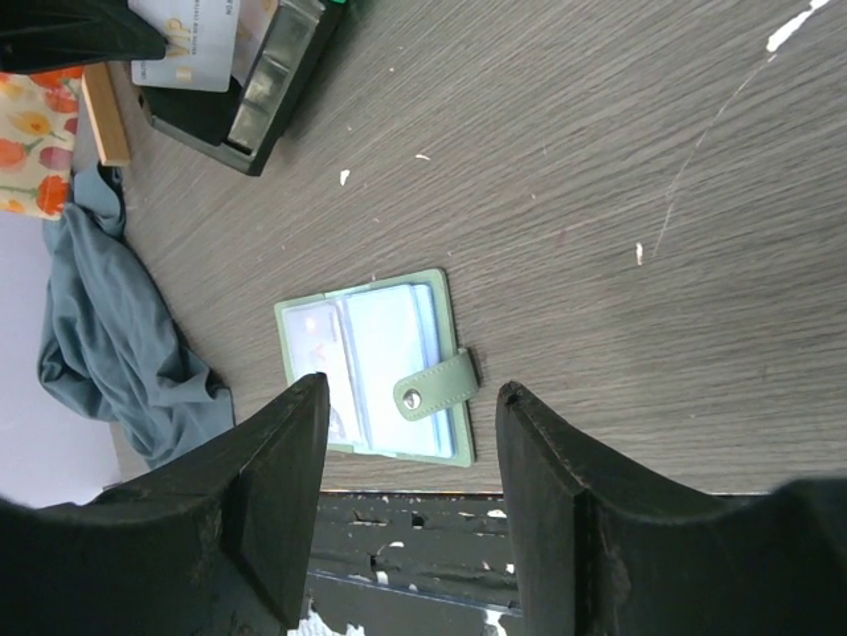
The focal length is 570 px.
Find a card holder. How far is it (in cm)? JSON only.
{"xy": [368, 334], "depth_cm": 33.4}
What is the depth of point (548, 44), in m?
0.235
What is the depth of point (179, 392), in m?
0.488
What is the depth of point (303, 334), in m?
0.379
